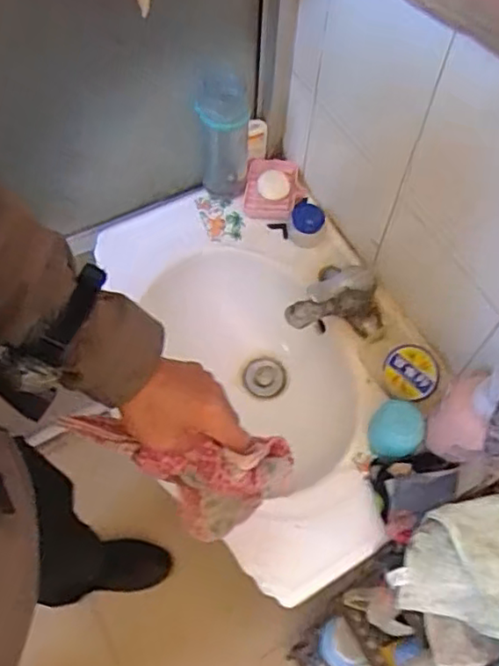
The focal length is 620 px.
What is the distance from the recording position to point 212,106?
814 millimetres

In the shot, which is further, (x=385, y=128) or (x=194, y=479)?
(x=385, y=128)

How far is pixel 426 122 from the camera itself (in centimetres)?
68.6

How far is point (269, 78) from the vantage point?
2.991 ft

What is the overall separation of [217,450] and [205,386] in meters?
0.055

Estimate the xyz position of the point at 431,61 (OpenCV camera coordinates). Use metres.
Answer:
(0.194, -0.289, 0.619)

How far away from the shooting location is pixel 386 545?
745 millimetres

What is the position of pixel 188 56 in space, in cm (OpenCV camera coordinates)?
(-7.8, -35.1, 75.4)

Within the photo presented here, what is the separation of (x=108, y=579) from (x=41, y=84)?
99.8 centimetres

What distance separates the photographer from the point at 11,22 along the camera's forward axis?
2.262ft

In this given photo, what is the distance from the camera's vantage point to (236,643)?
1302mm

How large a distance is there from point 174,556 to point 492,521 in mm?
833

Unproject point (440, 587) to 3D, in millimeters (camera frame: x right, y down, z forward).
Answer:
(203, 265, 685)

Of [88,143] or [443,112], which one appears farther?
[88,143]

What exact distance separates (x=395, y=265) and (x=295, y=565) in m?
0.410

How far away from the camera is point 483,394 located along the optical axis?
68.0 centimetres

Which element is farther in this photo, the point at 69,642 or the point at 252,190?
the point at 69,642

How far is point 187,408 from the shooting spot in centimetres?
52.4

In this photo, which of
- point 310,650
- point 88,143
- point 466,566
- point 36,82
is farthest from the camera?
point 310,650

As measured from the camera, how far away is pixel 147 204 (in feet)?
3.091

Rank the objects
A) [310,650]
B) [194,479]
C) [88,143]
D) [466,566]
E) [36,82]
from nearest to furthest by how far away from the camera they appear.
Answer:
[194,479], [466,566], [36,82], [88,143], [310,650]

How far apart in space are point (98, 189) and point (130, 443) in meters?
0.434

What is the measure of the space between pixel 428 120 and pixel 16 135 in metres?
0.537
